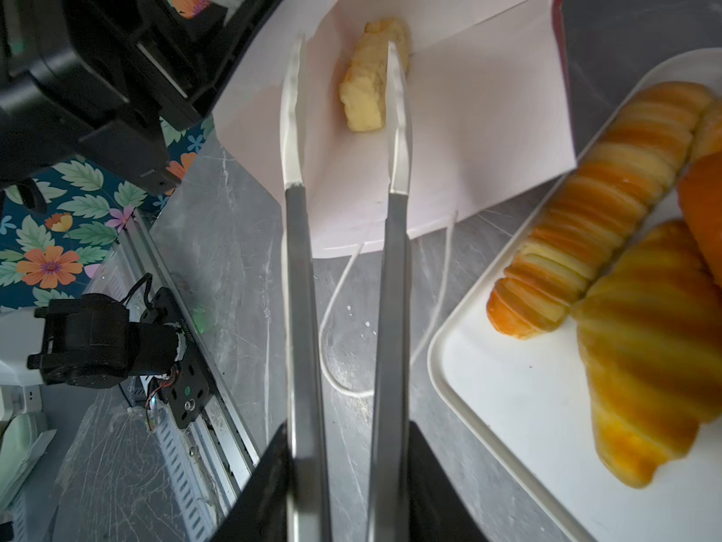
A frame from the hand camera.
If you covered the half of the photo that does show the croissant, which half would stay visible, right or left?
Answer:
left
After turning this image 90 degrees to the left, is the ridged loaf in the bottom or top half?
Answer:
top
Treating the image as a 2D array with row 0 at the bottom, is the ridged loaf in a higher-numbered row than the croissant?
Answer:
yes
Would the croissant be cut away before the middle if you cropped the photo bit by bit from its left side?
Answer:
no
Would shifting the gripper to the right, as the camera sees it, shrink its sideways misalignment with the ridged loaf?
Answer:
yes
